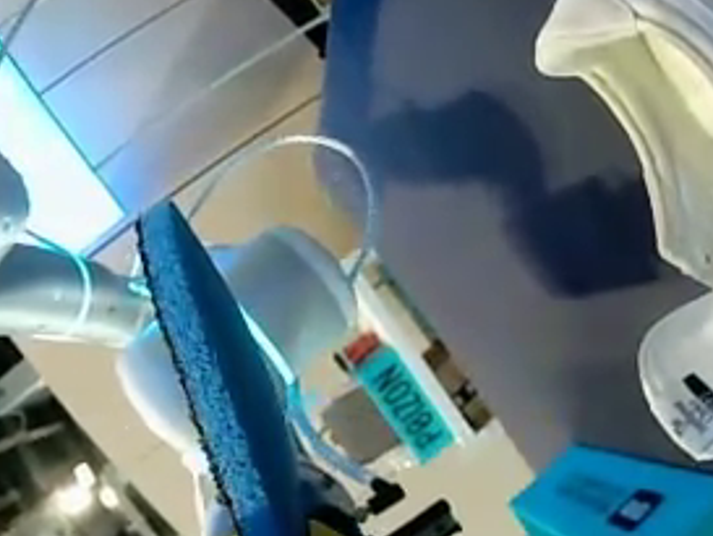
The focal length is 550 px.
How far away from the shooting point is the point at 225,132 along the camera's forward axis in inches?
89.00

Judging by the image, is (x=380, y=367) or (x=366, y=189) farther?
(x=380, y=367)

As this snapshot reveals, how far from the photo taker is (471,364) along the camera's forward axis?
1008mm

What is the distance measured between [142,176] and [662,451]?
2.127 metres

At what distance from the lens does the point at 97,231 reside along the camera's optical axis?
184.3 centimetres

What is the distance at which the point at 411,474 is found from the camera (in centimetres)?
246.9

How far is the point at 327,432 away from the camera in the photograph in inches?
75.24

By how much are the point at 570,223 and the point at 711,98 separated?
0.255m

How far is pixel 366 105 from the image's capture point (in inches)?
27.16

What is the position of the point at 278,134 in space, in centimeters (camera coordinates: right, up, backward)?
(-32.4, 57.1, -229.5)

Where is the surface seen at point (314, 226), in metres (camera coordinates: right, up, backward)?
(-0.173, 0.175, -2.308)

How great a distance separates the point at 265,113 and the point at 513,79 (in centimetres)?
202.5

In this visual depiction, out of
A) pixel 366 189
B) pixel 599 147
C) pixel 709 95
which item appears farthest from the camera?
pixel 366 189

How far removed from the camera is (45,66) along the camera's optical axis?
2.137 m

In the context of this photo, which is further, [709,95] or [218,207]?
[218,207]

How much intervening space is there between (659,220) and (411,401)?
1672mm

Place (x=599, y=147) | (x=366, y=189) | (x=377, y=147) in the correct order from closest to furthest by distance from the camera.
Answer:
(x=599, y=147) → (x=377, y=147) → (x=366, y=189)

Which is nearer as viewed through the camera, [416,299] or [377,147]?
[377,147]

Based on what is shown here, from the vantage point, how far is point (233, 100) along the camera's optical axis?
228.5 cm

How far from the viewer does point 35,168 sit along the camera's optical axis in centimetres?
166.7

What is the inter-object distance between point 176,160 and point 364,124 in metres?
1.665

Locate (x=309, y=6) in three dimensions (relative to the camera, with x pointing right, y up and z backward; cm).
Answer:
(-18.6, 120.0, -232.9)

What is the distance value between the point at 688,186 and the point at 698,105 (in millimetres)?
46
